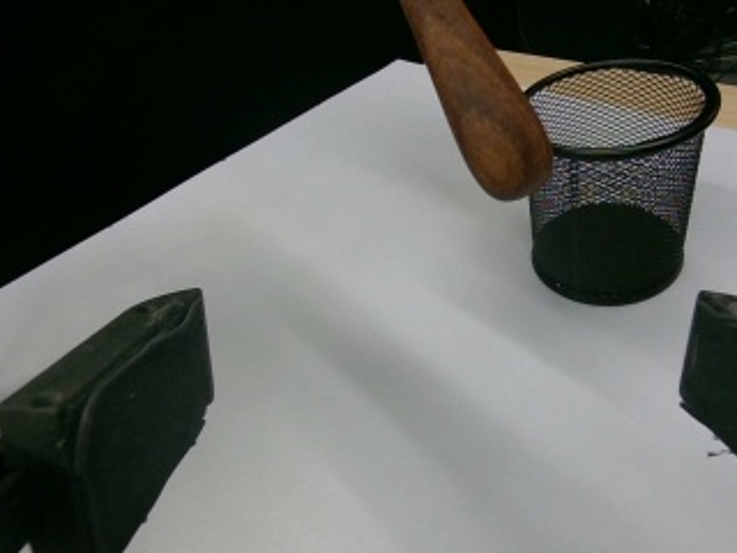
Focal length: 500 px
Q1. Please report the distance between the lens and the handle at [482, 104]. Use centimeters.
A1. 16.5

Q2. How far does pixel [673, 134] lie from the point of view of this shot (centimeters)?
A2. 19.5

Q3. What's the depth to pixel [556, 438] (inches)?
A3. 8.6

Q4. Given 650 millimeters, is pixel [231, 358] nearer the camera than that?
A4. yes

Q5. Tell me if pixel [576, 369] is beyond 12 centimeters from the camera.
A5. yes

